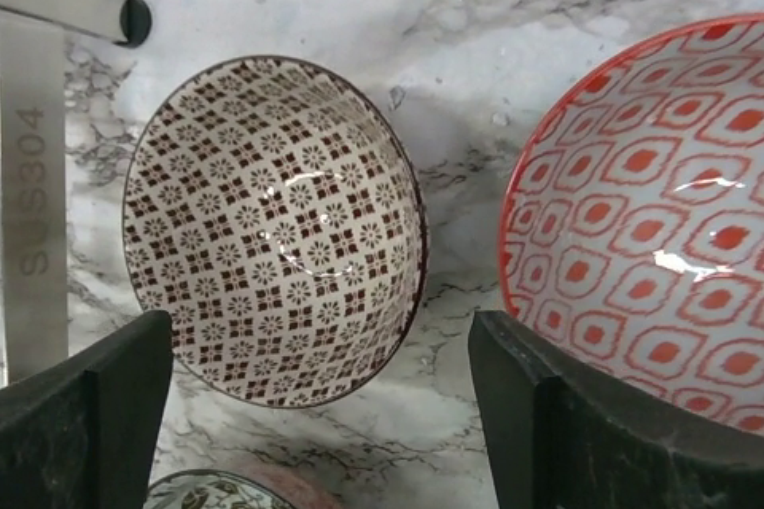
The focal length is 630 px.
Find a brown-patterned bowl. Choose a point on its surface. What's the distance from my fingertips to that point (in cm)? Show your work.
Where the fingertips would meet: at (321, 321), depth ~ 14.9 cm
Brown-patterned bowl: at (277, 229), depth ~ 25.8 cm
Forward = object depth - fingertip depth = 25.8 - 14.9 = 10.9 cm
Right of the fingertips ~ -2.3 cm
Down from the fingertips ~ -2.4 cm
Total distance = sqrt(forward**2 + right**2 + down**2) = sqrt(10.9**2 + (-2.3)**2 + (-2.4)**2) = 11.4 cm
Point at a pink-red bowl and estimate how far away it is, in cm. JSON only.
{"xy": [677, 229], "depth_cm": 20.2}
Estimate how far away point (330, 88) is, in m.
0.19
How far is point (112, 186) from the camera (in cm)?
30.6
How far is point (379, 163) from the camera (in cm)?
23.0
